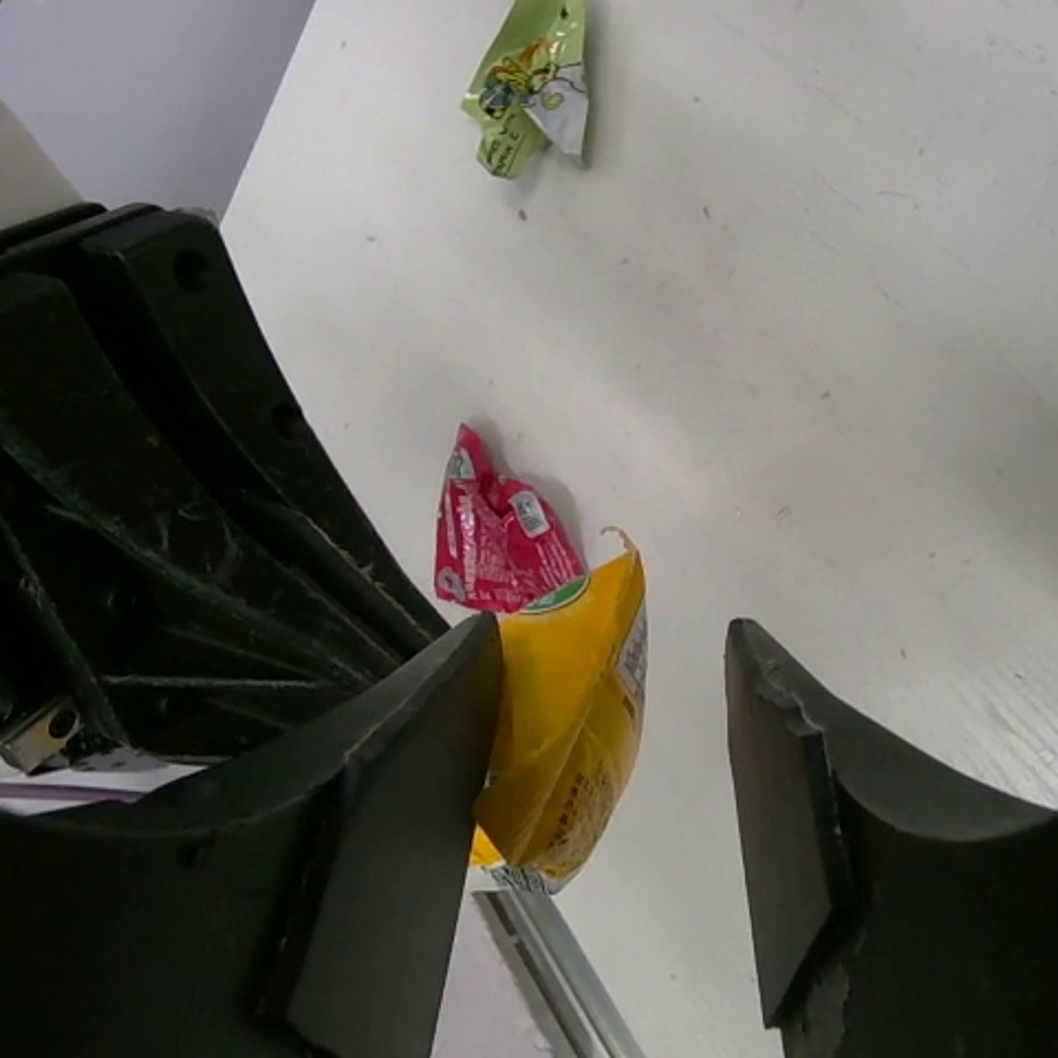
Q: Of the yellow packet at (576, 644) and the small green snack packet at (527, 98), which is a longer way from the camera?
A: small green snack packet
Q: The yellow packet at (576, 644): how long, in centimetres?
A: 5
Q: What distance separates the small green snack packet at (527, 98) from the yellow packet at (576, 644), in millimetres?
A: 308
